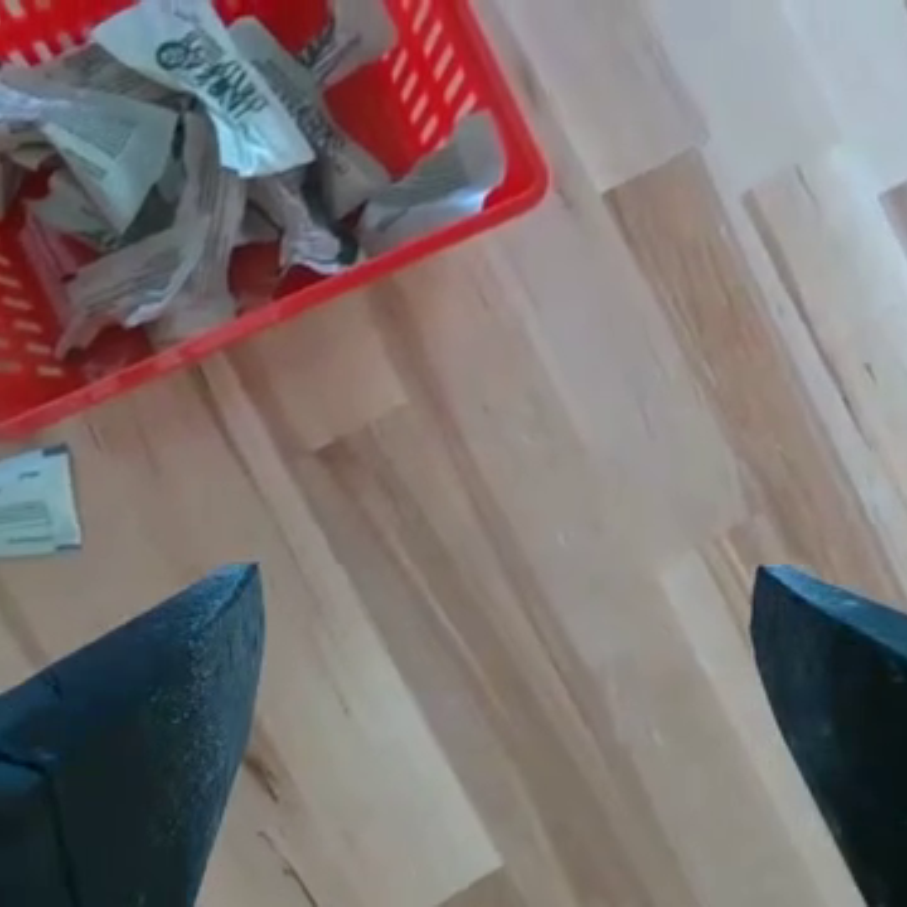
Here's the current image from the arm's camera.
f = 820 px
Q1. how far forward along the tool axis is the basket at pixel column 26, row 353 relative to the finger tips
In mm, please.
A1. 119 millimeters

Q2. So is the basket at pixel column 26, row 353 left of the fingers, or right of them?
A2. left

